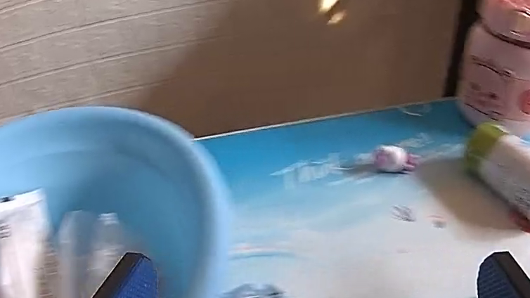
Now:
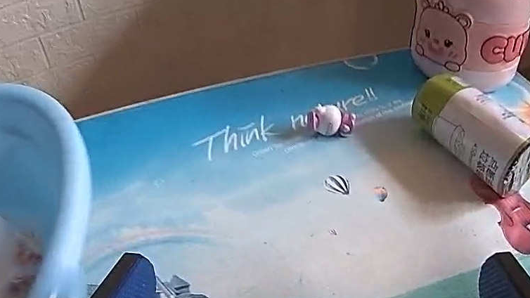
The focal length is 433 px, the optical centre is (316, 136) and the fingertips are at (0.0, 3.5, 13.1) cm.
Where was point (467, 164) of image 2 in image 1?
[507, 199]
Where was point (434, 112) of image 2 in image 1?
[482, 155]
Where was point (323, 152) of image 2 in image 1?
[388, 186]
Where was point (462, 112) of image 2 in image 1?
[506, 155]
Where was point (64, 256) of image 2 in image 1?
[218, 263]
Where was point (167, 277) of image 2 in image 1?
[260, 285]
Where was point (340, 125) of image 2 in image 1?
[403, 163]
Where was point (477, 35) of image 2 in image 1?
[517, 89]
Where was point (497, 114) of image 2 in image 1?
out of view
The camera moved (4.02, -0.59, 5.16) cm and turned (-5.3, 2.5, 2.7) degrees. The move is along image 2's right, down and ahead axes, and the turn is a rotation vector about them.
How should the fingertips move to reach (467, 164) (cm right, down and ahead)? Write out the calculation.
In image 1: (507, 199)
Lens distortion: too large to triangulate
Estimated depth: about 28.1 cm
Right of the camera: about 10.2 cm
Down from the camera: about 1.9 cm
From the fingertips = (right, down, depth) - fingertips = (10.2, 1.9, 28.1) - (0.0, 3.5, 13.1) = (10.2, -1.6, 15.0) cm
If I closed now, would that point be between the fingertips? no
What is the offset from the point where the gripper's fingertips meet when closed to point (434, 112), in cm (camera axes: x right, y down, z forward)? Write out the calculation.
In image 1: (482, 155)
Lens distortion: too large to triangulate
Estimated depth: about 29.4 cm
Right of the camera: about 8.3 cm
Down from the camera: about -1.7 cm
From the fingertips = (right, down, depth) - fingertips = (8.3, -1.7, 29.4) - (0.0, 3.5, 13.1) = (8.3, -5.2, 16.3) cm
If I closed now, would that point be between the fingertips? no
